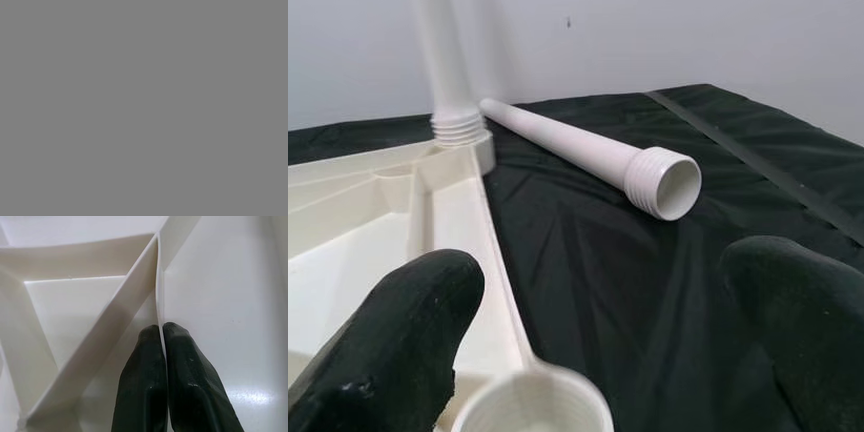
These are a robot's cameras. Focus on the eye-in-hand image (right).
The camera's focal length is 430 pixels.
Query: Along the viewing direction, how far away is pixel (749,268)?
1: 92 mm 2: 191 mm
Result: 1
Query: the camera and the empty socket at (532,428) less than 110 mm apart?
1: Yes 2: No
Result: 2
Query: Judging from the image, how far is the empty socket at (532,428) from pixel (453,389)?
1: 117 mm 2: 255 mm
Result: 1
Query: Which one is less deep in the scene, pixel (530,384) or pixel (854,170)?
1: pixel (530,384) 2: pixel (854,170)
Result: 1
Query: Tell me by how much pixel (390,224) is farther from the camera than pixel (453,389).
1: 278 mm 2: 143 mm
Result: 1
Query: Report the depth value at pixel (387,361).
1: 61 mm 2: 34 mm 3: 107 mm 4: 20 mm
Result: 1
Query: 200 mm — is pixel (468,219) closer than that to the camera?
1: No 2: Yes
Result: 1
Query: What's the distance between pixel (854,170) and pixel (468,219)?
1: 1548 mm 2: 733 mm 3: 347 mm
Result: 3
